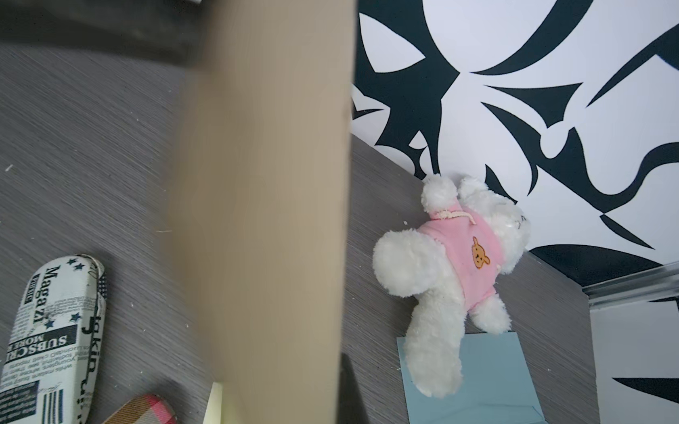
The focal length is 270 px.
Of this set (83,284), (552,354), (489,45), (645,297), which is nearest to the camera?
(83,284)

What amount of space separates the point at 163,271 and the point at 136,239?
0.050 m

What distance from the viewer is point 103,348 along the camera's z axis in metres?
0.271

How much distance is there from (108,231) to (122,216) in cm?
2.2

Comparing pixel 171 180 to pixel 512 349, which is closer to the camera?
pixel 171 180

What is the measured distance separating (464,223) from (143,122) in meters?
0.477

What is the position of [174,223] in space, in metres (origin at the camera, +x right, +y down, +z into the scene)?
(-0.211, 0.014, 0.347)

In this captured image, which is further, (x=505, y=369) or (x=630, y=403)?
(x=630, y=403)

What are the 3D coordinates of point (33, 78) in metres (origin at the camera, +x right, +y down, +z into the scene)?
(-0.424, -0.173, 0.374)

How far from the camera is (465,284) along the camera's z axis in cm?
34.2

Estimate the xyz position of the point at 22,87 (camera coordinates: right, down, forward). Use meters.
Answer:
(-0.427, -0.157, 0.363)

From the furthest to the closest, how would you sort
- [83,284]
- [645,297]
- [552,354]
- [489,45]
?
[645,297] → [552,354] → [489,45] → [83,284]

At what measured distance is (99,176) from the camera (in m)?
0.344

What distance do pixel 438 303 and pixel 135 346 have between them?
33.5cm

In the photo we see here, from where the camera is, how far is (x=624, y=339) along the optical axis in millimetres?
496

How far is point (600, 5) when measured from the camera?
30.4 cm

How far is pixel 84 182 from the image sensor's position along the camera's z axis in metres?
0.335

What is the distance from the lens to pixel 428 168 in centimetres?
53.4

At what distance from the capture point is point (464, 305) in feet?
1.107

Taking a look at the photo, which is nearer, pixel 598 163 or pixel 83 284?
pixel 83 284

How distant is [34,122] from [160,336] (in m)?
0.312

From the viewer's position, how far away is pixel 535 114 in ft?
1.316

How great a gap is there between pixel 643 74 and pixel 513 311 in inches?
13.50
